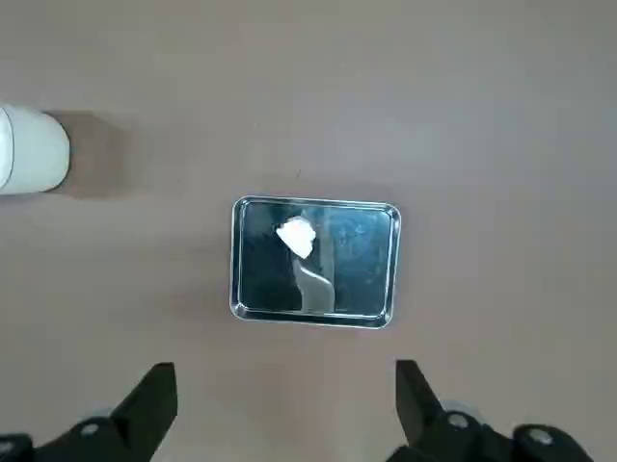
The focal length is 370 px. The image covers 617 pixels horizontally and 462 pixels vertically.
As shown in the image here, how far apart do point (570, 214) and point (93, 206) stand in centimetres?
76.9

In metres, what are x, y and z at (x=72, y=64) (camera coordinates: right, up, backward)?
(-0.375, 0.266, -0.585)

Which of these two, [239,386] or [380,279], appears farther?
[239,386]

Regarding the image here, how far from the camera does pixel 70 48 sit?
22.92 inches

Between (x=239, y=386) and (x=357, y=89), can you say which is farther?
(x=239, y=386)

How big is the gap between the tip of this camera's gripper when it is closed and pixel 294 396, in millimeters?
537

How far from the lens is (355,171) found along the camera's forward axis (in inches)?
23.30

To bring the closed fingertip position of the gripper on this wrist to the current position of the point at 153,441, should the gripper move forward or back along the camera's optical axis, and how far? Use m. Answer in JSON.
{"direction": "back", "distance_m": 0.038}

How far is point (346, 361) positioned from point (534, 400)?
32.5 centimetres

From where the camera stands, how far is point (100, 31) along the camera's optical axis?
0.578 metres

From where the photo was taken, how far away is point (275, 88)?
579mm

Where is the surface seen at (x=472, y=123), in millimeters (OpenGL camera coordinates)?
(252, 169, -574)

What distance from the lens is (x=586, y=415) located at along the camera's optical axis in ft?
2.055

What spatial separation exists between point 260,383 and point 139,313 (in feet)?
0.788

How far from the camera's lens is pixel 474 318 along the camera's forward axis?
61.3 centimetres

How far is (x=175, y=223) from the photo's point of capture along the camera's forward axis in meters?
0.612

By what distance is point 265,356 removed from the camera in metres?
0.635

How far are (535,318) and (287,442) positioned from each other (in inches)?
18.57

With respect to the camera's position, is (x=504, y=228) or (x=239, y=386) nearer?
(x=504, y=228)

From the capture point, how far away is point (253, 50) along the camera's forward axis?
0.573m

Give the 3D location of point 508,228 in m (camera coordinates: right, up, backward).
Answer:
(0.317, 0.007, -0.593)

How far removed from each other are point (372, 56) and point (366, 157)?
0.153 meters

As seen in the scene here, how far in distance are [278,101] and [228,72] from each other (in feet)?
0.290

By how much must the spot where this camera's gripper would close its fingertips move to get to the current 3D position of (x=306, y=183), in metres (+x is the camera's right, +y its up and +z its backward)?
(0.003, 0.133, -0.442)

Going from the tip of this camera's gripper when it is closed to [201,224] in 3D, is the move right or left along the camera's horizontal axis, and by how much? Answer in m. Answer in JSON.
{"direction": "left", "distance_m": 0.169}
